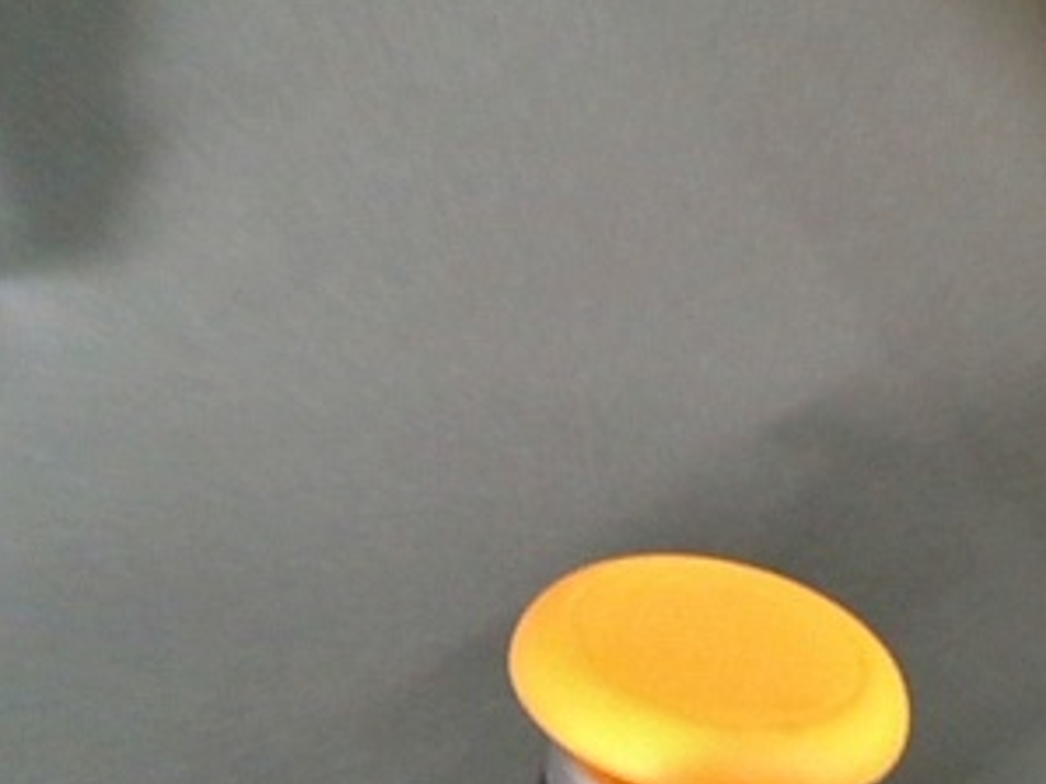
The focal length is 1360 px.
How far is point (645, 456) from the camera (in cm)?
18.8
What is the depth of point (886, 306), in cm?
18.4
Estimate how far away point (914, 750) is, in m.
0.207
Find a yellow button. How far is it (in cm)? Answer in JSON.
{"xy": [704, 680], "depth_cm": 13.0}
